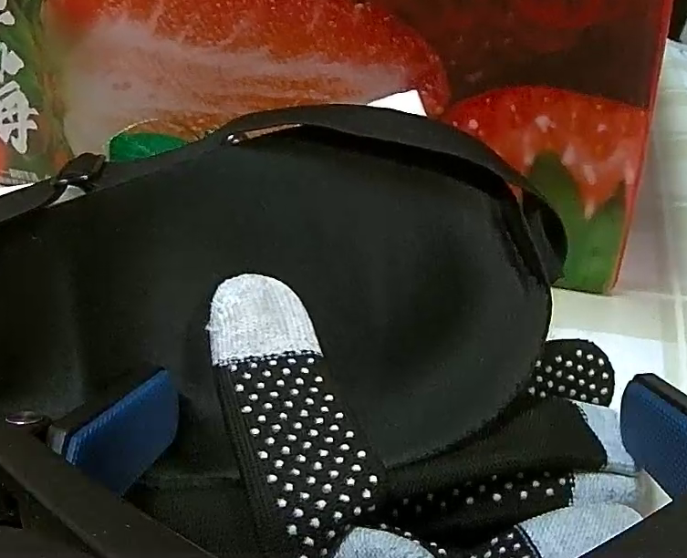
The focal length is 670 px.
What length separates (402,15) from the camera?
0.613ft

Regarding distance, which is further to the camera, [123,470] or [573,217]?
[573,217]

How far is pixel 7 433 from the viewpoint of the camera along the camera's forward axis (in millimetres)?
86

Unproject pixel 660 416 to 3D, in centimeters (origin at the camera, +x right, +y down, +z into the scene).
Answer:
(5.4, 2.5, 10.7)

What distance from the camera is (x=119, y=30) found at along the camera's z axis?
0.224m

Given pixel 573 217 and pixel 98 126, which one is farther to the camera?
pixel 98 126

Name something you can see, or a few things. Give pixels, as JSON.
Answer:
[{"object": "dotted black-and-grey glove", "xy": [296, 429]}]

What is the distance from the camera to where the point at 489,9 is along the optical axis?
0.580ft

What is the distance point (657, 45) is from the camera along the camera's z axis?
16.7cm

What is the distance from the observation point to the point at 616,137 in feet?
0.613

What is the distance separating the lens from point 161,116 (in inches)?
9.47

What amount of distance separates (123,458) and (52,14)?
193 millimetres

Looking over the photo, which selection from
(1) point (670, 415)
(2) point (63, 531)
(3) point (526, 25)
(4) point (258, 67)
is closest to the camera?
(2) point (63, 531)

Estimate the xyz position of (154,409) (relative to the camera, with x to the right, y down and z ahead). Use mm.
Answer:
(-35, 24, 121)

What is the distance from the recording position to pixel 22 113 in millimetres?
268

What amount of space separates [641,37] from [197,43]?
14.2 centimetres

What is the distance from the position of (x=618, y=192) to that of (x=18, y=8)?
0.765ft
